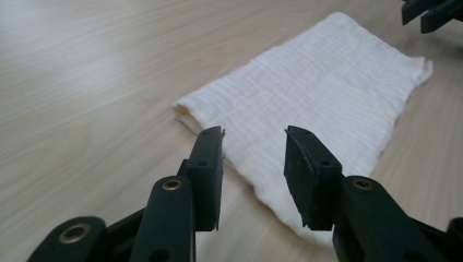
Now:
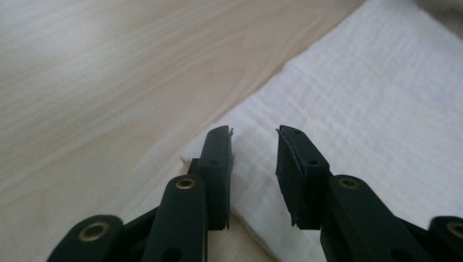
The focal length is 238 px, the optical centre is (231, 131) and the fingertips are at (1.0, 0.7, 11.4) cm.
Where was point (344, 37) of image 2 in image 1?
[296, 43]
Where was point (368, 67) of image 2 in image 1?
[311, 61]
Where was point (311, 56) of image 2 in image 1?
[269, 54]
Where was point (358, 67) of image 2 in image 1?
[303, 61]
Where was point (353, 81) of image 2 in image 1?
[298, 70]
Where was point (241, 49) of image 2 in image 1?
[222, 53]
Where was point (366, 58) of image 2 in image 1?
[310, 56]
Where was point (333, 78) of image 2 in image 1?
[283, 67]
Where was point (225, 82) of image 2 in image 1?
[207, 72]
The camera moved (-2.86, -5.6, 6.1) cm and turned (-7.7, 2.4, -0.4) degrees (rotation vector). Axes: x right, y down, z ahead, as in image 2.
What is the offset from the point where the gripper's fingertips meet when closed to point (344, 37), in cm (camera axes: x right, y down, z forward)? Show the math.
Match in image 1: (296, 43)
Lens distortion: small
With the camera's turn undone = (296, 43) rotated by (7.7, -2.4, 0.4) degrees = (290, 6)
Disparity in x = 290 − 344 = -54 px
Pixels from centre = 290 − 231 = 59 px
Depth = (focal length × move right − pixels from centre × move ahead) ÷ disparity = (238 × (-2.86) − 59 × 6.1) ÷ (-54) = (-680.68 − 359.9) ÷ (-54) = -1040.58 ÷ (-54) = 19.3 cm
Right of the camera = (x − centre x) × depth ÷ focal length = (344 − 231) × 19.3 ÷ 238 = 9.2 cm
Down from the camera = (y − centre y) × depth ÷ focal length = (37 − 131) × 19.3 ÷ 238 = -7.6 cm
From the fingertips = (right, down, depth) − fingertips = (9.2, -7.6, 19.3) − (1.0, 0.7, 11.4) = (8.2, -8.3, 7.9) cm
Between the fingers? no
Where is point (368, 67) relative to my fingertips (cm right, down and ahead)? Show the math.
Match in image 1: (311, 61)
Lens distortion: small
With the camera's turn undone = (311, 61) rotated by (7.7, -2.4, 0.4) degrees = (304, 26)
Disparity in x = 304 − 368 = -64 px
Pixels from centre = 304 − 231 = 73 px
Depth = (focal length × move right − pixels from centre × move ahead) ÷ disparity = (238 × (-2.86) − 73 × 6.1) ÷ (-64) = (-680.68 − 445.3) ÷ (-64) = -1125.98 ÷ (-64) = 17.6 cm
Right of the camera = (x − centre x) × depth ÷ focal length = (368 − 231) × 17.6 ÷ 238 = 10.1 cm
Down from the camera = (y − centre y) × depth ÷ focal length = (67 − 131) × 17.6 ÷ 238 = -4.7 cm
From the fingertips = (right, down, depth) − fingertips = (10.1, -4.7, 17.6) − (1.0, 0.7, 11.4) = (9.1, -5.4, 6.2) cm
Between the fingers? no
